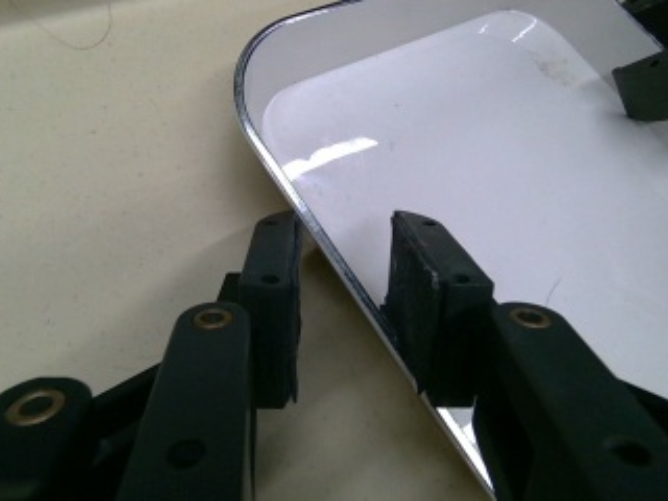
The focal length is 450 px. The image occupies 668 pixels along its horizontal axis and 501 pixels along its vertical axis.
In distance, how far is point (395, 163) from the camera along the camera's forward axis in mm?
133

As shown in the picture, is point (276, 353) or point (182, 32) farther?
point (182, 32)

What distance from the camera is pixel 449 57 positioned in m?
0.158

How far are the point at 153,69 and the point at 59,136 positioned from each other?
0.032 metres

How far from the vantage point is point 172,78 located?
124 millimetres

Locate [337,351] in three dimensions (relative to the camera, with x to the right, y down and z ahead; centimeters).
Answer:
(0.1, 2.4, 10.7)

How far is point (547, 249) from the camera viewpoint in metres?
0.137

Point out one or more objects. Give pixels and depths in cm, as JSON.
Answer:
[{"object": "tray", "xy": [468, 180], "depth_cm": 13.9}, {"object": "dish", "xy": [541, 178], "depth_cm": 14.7}]

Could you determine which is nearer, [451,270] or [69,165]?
[451,270]

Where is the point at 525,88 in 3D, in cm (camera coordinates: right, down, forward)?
(6.7, -5.7, 16.2)

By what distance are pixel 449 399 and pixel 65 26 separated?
13.4 cm

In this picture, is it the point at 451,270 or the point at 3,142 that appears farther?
the point at 3,142

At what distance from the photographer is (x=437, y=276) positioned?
0.238 ft

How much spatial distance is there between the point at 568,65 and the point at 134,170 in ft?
0.526

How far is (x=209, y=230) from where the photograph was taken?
11.0cm

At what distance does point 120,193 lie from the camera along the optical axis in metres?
0.107

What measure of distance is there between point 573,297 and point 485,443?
3.09 inches

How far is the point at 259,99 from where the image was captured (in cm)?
12.3
